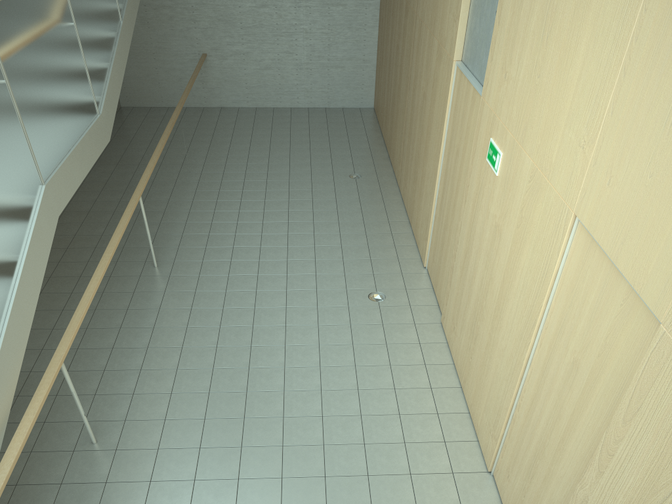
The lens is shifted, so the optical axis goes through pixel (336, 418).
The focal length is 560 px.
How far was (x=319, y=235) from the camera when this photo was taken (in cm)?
689

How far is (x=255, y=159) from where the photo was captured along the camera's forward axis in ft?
28.2

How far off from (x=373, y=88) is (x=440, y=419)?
328 inches

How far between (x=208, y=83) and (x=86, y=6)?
599 centimetres

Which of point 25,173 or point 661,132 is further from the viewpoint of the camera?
point 25,173

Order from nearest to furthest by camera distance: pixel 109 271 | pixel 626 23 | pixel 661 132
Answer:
1. pixel 661 132
2. pixel 626 23
3. pixel 109 271

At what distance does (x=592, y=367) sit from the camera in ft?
8.87

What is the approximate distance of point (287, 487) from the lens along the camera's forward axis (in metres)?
4.10

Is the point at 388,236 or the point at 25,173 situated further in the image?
the point at 388,236

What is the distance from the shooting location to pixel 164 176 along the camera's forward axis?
808 centimetres

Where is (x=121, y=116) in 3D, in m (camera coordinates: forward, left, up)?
(9.93, 3.83, 5.39)

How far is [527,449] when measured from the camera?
353 centimetres

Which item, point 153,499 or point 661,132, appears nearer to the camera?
point 661,132

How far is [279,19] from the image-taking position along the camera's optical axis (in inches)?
374

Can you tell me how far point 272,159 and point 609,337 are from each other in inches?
293

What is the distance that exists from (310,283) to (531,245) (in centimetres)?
316

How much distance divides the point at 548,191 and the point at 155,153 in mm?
5001

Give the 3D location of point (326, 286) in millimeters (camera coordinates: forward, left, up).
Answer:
(6060, 103, 1440)

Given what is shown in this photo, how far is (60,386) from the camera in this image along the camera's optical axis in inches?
191

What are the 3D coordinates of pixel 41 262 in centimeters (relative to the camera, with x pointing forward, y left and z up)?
(377, 200, 106)

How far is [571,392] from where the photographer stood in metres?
2.93

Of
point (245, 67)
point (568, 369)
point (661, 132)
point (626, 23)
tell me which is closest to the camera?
point (661, 132)

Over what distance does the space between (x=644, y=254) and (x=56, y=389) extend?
14.7 ft
